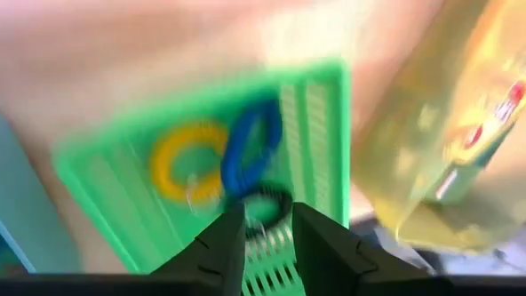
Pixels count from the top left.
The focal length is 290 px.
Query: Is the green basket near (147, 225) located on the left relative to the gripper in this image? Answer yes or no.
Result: yes
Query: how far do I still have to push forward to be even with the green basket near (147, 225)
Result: about 1.9in
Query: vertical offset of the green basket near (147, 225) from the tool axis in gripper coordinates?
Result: down: 1.4in
